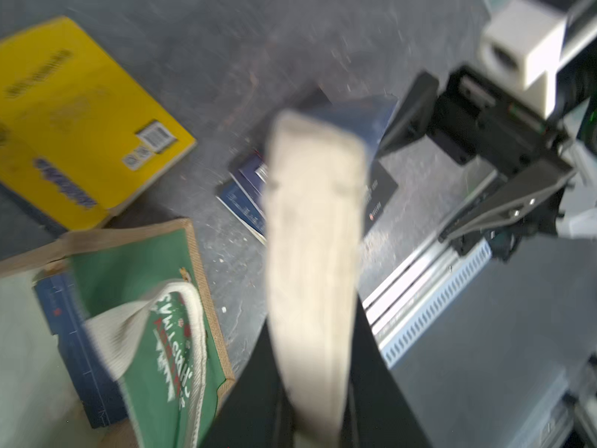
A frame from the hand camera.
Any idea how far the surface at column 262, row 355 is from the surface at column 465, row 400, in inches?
22.8 in

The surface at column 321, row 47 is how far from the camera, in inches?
15.8 in

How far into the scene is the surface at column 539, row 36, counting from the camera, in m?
0.115 m

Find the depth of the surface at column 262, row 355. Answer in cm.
6.6 cm

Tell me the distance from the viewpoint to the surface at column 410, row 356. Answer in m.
0.449 m

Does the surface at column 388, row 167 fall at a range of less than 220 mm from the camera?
no

